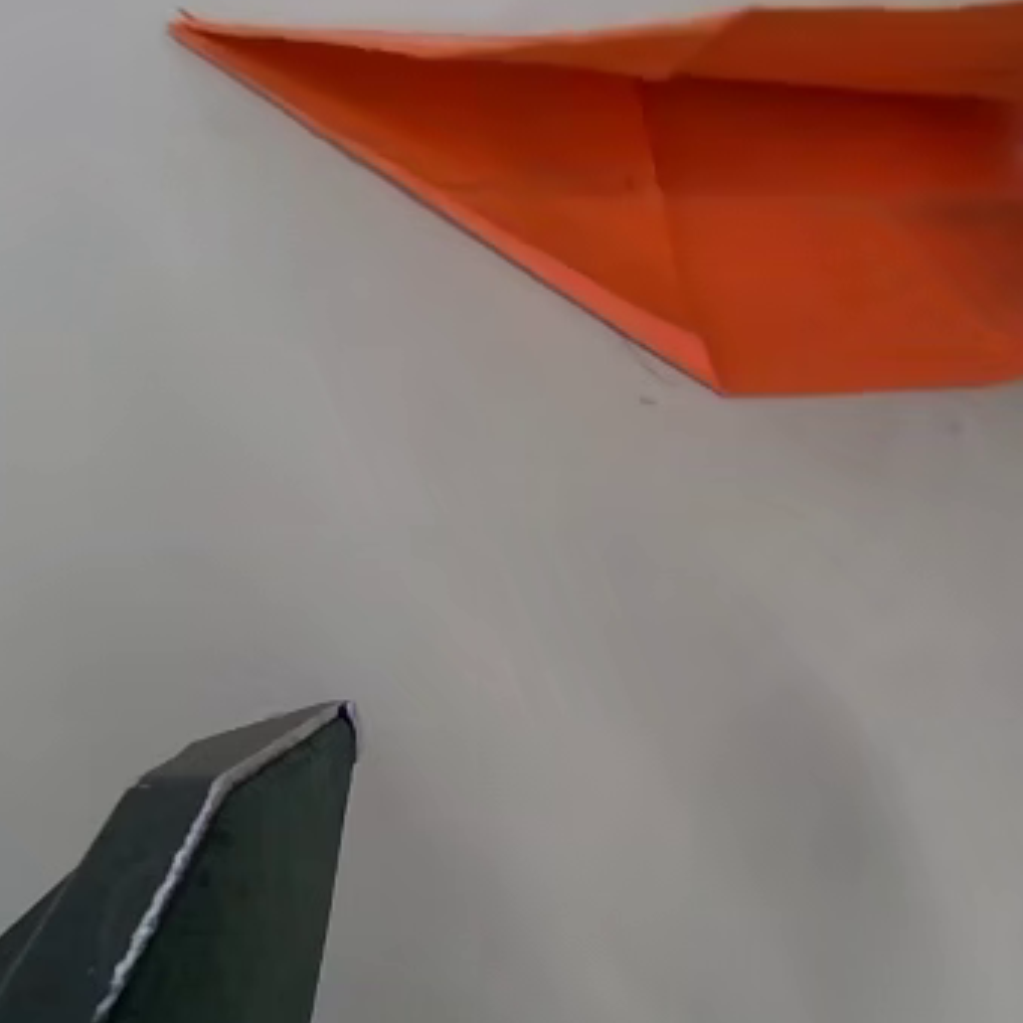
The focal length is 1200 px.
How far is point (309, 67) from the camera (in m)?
0.178
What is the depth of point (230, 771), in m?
0.075
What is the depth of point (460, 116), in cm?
18.0
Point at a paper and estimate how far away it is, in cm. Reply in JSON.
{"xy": [801, 200], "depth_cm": 19.0}
